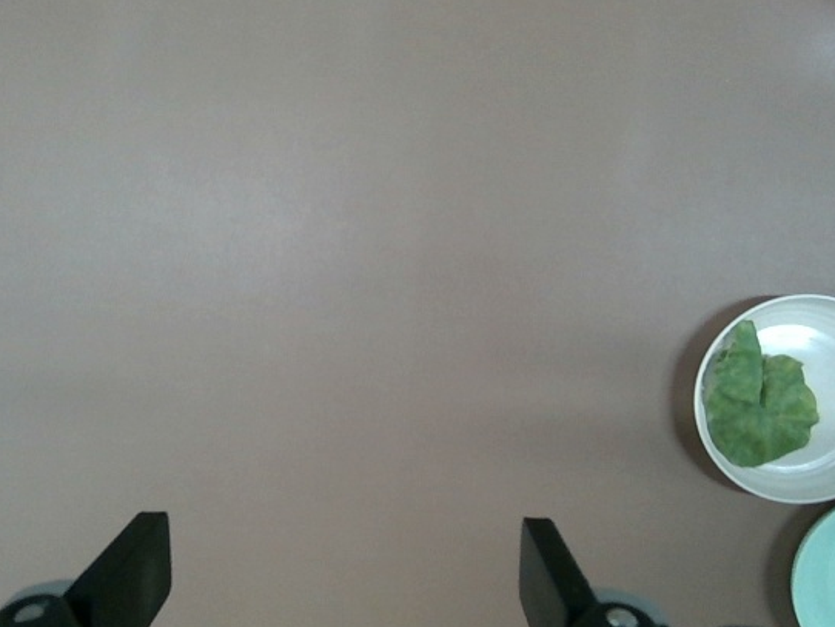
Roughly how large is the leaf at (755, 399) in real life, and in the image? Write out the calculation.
Physical span ~ 12.9 cm
Edge pixels: (730, 334), (778, 457)
Span in pixels = sqrt((778 - 730)**2 + (457 - 334)**2) = 132 px
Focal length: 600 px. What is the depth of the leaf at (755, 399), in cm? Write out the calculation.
Depth = focal length * physical span / span in pixels = 600 * 12.9 / 132 = 58.6 cm
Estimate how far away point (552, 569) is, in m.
0.12
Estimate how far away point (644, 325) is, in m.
0.58
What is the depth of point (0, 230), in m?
0.61
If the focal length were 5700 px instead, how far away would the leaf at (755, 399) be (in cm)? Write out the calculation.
Depth = focal length * physical span / span in pixels = 5700 * 12.9 / 132 = 557.0 cm
